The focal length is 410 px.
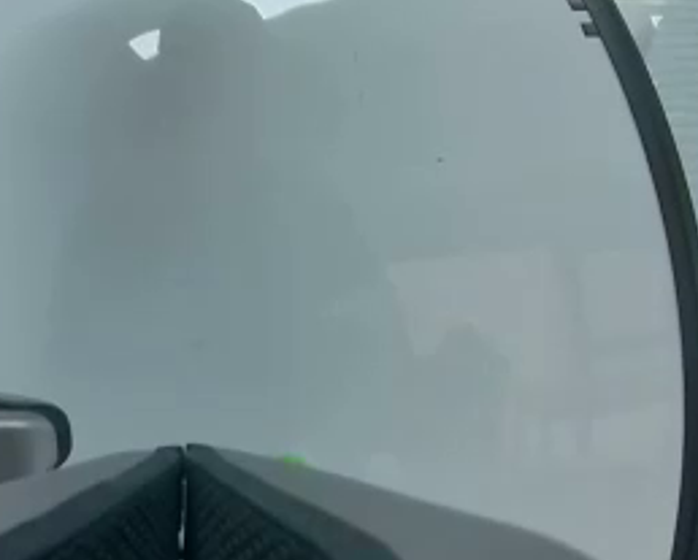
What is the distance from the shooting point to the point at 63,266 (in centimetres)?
24.0

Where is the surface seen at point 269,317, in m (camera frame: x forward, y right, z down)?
(0.228, -0.043, 0.022)

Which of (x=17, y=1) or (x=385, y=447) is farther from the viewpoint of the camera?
(x=17, y=1)

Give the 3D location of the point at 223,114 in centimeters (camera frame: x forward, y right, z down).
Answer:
(24.1, -7.5, -10.7)

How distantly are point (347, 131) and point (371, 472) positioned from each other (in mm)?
186

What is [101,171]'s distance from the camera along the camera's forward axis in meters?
0.244

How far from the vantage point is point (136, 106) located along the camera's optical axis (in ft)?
0.808

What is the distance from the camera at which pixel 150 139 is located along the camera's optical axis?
0.243 metres

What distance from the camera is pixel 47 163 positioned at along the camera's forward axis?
24.8 cm

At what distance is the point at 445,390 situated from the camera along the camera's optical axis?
0.717 feet

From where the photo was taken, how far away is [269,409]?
0.223 m

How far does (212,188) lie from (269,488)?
19.5 cm

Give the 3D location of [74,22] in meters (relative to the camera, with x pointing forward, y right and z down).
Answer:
(0.258, -0.222, -0.231)

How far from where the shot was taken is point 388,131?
23.2 cm

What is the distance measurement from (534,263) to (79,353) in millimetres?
279

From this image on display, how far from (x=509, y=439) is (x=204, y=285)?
7.29 inches

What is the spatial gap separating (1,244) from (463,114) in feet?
1.143

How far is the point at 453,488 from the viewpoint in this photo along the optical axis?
21.2cm

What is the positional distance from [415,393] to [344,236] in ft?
0.294
